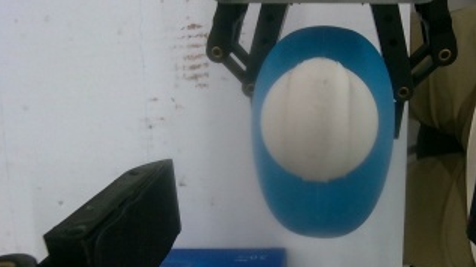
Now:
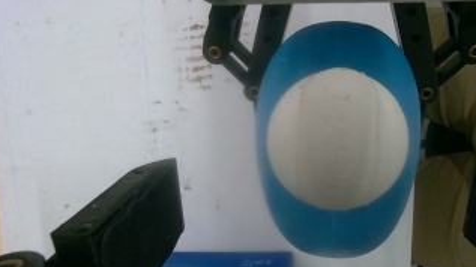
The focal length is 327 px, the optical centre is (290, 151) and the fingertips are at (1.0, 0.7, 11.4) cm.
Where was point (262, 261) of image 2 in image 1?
[255, 257]
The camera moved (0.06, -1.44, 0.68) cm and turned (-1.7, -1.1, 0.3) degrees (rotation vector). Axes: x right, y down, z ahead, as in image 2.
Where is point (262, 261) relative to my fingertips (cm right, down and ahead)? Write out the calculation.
Same point in image 1: (255, 257)
Lens distortion: small
Corrected for the turn = (255, 257) rotated by (1.7, 1.1, -0.3) degrees = (262, 246)
Shift in y = 246 − 261 = -15 px
Pixels from centre = 246 − 151 = 95 px
Depth = (focal length × move down − pixels from centre × move ahead) ÷ shift = (327 × (-1.44) − 95 × 0.68) ÷ (-15) = (-470.88 − 64.6) ÷ (-15) = -535.48 ÷ (-15) = 35.7 cm
Right of the camera = (x − centre x) × depth ÷ focal length = (262 − 290) × 35.7 ÷ 327 = -3.1 cm
Down from the camera = (y − centre y) × depth ÷ focal length = (261 − 151) × 35.7 ÷ 327 = 12.0 cm
From the fingertips = (right, down, depth) − fingertips = (-3.1, 12.0, 35.7) − (1.0, 0.7, 11.4) = (-4.1, 11.3, 24.3) cm
If I closed now, would that point be between the fingertips? no
